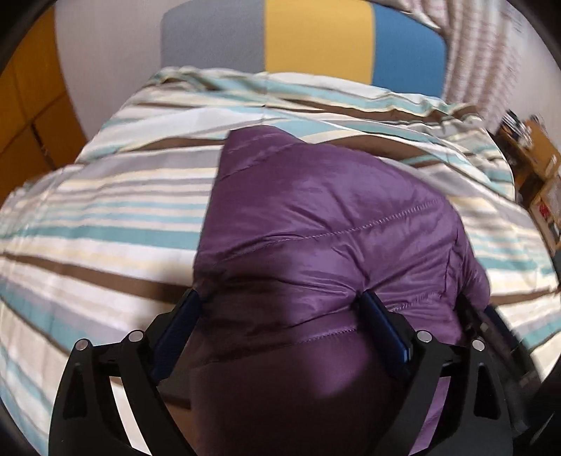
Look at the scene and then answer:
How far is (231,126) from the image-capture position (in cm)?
32.6

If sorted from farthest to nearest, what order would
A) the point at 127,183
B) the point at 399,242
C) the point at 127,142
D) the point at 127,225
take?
the point at 127,142 > the point at 127,183 > the point at 127,225 > the point at 399,242

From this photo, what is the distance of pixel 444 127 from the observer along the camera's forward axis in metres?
0.524

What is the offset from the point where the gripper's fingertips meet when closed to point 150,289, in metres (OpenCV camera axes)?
(-0.107, 0.010, 0.021)

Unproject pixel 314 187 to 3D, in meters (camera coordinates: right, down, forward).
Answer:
(0.018, -0.025, 0.114)

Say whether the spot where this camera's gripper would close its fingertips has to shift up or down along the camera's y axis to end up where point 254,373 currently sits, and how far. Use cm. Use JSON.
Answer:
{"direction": "down", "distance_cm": 2.6}

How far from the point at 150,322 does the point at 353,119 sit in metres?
0.532

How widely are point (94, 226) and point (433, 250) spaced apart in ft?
1.046

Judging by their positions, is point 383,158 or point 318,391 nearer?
point 318,391

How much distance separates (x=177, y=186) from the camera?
21.4 cm

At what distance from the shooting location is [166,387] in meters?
0.111

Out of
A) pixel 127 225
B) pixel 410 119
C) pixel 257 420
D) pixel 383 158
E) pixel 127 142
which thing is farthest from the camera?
pixel 410 119

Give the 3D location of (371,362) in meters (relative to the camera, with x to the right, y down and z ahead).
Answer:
(0.039, 0.055, 0.076)

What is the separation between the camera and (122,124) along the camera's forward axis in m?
0.346

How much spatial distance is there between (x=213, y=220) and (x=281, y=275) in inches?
2.11

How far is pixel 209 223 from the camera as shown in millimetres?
124

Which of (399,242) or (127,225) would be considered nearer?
(399,242)

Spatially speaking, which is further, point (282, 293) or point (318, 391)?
point (282, 293)

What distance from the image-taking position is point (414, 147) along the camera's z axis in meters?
0.255

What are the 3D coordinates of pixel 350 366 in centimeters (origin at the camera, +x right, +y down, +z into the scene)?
(3.0, 5.6, 7.6)

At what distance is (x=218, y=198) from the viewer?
0.426ft

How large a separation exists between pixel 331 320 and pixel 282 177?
80 mm

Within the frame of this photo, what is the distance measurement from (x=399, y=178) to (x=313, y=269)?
0.267 ft

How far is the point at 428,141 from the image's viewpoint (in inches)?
16.43

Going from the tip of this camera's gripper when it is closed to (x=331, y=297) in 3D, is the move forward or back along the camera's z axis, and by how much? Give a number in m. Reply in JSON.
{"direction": "back", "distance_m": 0.030}

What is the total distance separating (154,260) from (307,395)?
16.1cm

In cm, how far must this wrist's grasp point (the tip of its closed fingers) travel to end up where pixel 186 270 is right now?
8.4
